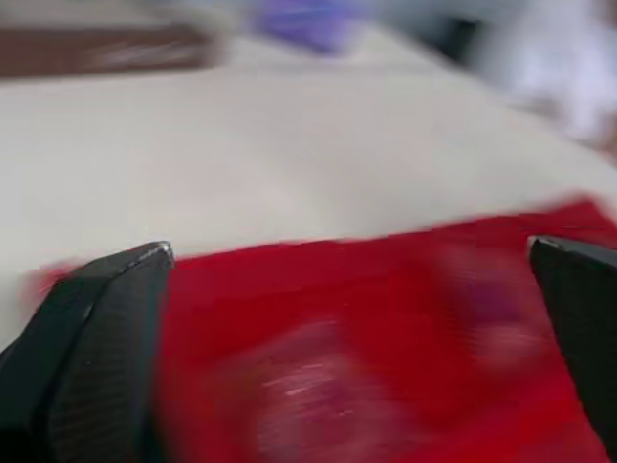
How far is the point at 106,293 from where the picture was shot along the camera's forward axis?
0.072 m

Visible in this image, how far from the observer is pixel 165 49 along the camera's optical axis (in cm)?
45.1

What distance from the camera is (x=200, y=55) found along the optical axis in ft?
1.558

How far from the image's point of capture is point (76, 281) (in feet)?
0.241

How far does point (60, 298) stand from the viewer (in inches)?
2.77

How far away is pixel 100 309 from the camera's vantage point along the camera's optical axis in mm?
70

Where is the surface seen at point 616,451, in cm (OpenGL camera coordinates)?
(4.4, -3.1, -7.7)

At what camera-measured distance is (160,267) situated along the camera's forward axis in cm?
9.6

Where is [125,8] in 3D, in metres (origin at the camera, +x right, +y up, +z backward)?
(-0.148, 0.181, -0.425)

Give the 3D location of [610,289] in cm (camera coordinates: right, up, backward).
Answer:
(4.4, -0.8, -7.8)

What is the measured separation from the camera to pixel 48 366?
6.1cm

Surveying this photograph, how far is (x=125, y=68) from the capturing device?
41.1cm
